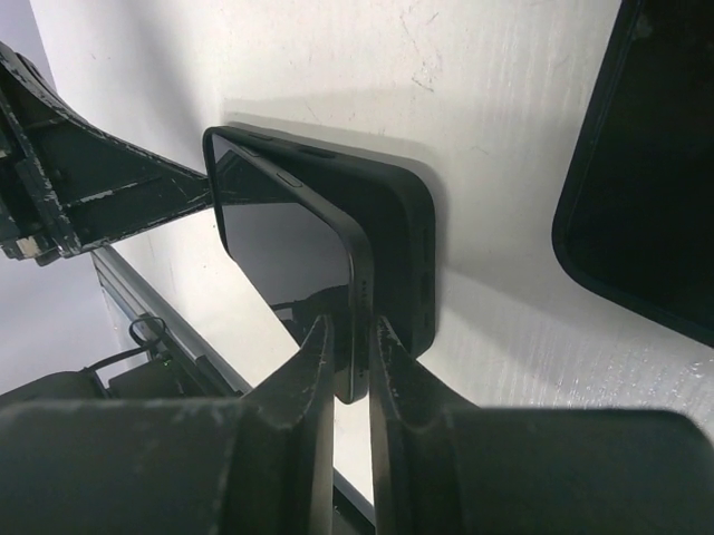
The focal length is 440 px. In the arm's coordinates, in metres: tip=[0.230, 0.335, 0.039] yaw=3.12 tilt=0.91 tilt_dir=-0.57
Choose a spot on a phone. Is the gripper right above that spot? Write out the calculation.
Phone: at (304, 253)
Going straight down, the gripper lands at: (387, 307)
Error right in the picture ≈ -0.029 m
Error up in the picture ≈ 0.016 m
Picture right, in the arm's axes = (cos(yaw), sin(yaw)) = (cos(3.12), sin(3.12)) = (-1.000, 0.022)
Picture up, in the arm's axes = (-sin(yaw), cos(yaw)) = (-0.022, -1.000)
Move = error right × picture right + error up × picture up = -0.029 × (-1.000, 0.022) + 0.016 × (-0.022, -1.000) = (0.029, -0.017) m
New position = tip + move = (0.230, 0.335) + (0.029, -0.017) = (0.259, 0.318) m
Length of the move = √(0.029² + (-0.017)²) = 0.034 m
Lined up (within 0.02 m)? 0.034 ≥ 0.02, so no
